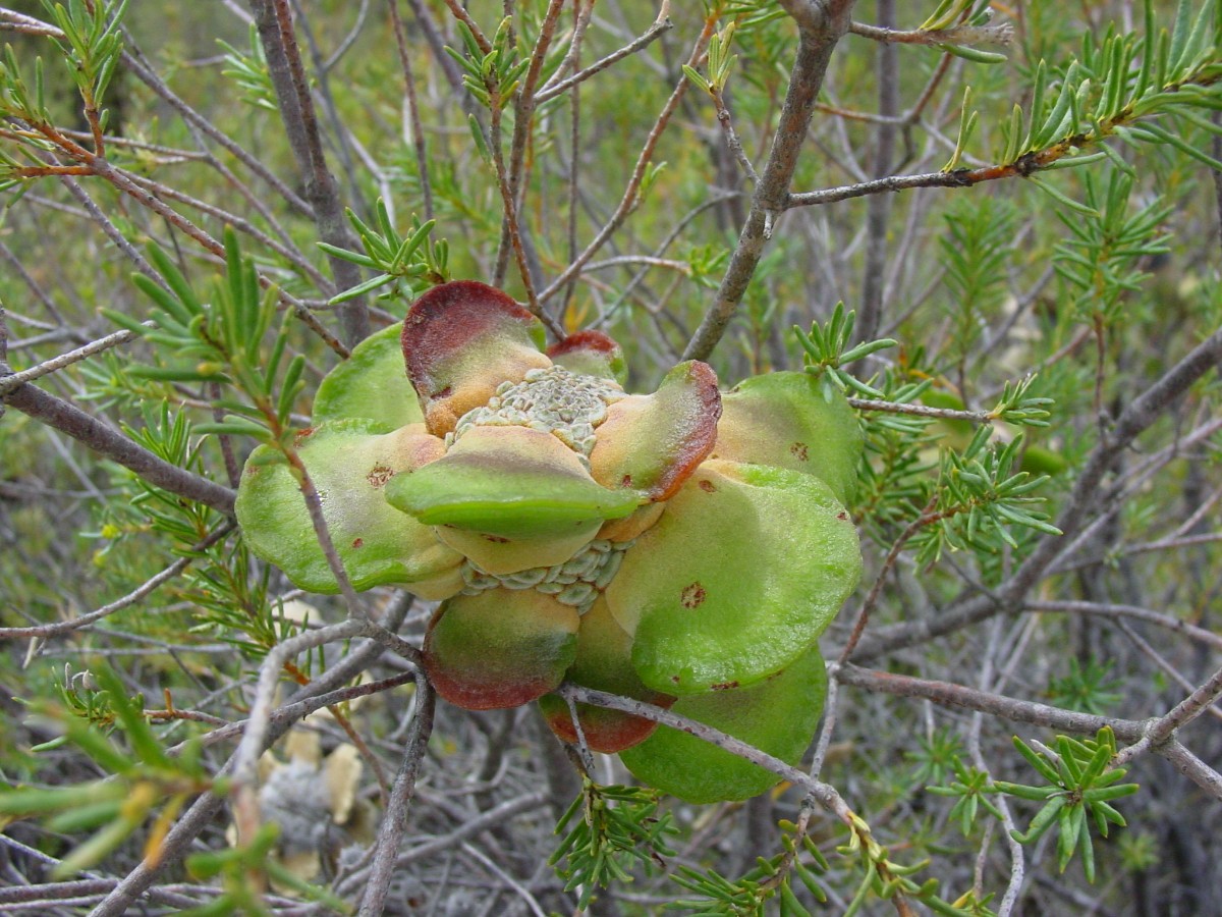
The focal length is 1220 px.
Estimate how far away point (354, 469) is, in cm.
24.9
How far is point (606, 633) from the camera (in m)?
0.250
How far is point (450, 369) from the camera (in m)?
0.253
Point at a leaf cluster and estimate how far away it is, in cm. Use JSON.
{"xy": [1073, 794], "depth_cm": 22.4}
